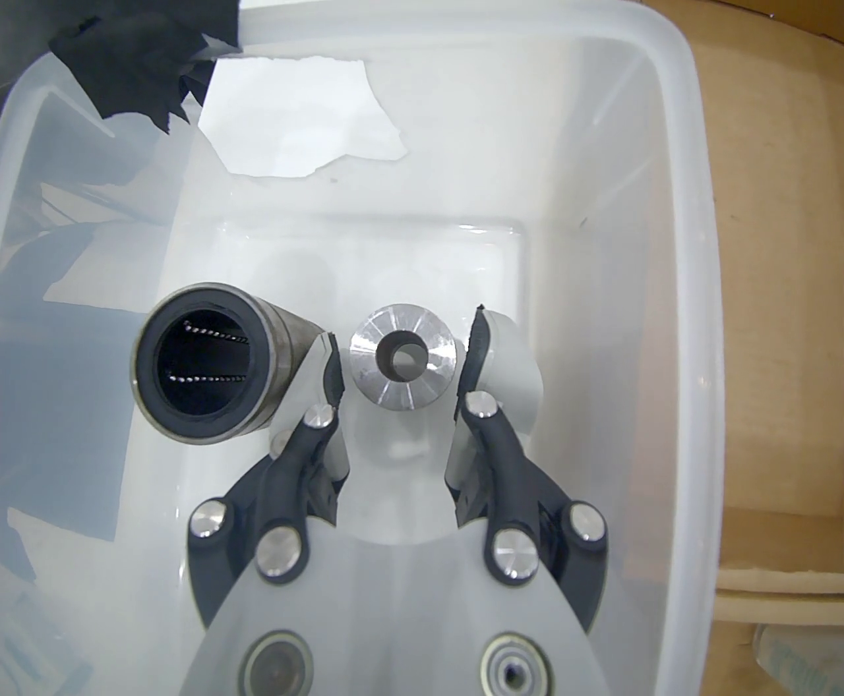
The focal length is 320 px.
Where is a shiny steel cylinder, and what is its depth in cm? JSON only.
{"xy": [218, 356], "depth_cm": 11.9}
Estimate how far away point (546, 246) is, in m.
0.150
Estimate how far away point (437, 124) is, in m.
0.107
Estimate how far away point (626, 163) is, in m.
0.084
